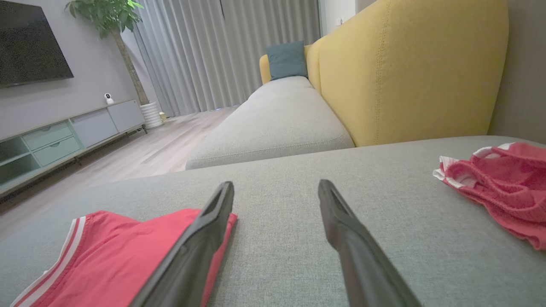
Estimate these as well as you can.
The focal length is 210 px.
Which is closer to where the photo was taken from, the spot at pixel <126, 20> or the spot at pixel <179, 89>? Use a full sentence. Looking at the spot at pixel <126, 20> and the spot at pixel <179, 89>, what sits nearer the lens is the spot at pixel <126, 20>.
how far away is the spot at pixel <207, 130> from the camera in this shot
Use a full sentence. The depth of the spot at pixel <207, 130> is 2.46 m.
For the spot at pixel <88, 256> and the spot at pixel <229, 198>, which is farther from the camera? Use a full sentence. Given the spot at pixel <88, 256> and the spot at pixel <229, 198>, the farther one from the lens is the spot at pixel <88, 256>.
Which is at a greater distance from the camera, the spot at pixel <172, 89> or the spot at pixel <132, 30>? Use a full sentence. For the spot at pixel <172, 89> versus the spot at pixel <132, 30>, the deeper object is the spot at pixel <172, 89>.
how far is it the spot at pixel <207, 130> to the spot at pixel <172, 89>
Use a full sentence. The straight-line distance between the spot at pixel <207, 130> and the spot at pixel <172, 89> is 1.94 m.
